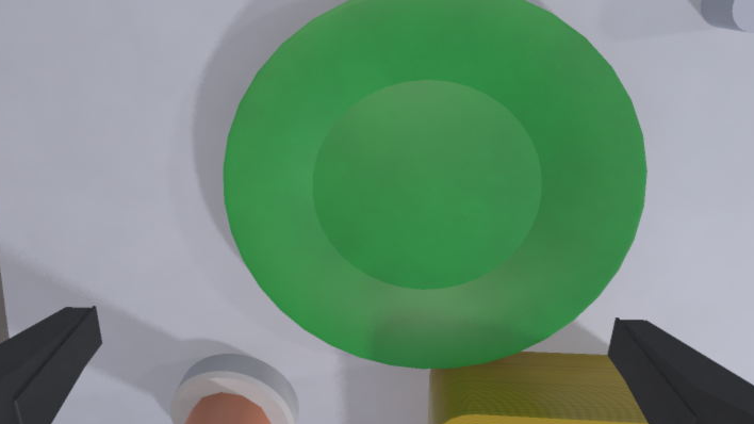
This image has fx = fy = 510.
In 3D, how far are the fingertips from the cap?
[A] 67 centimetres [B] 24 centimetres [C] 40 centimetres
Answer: B
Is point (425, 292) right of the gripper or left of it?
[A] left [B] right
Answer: B
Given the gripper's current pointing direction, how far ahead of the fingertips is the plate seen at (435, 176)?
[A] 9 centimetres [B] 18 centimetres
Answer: B
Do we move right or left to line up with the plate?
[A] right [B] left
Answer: A
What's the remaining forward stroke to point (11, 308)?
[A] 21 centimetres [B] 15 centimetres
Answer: A
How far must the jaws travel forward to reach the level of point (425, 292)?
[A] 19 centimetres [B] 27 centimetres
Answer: A
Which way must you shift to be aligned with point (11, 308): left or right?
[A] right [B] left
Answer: B
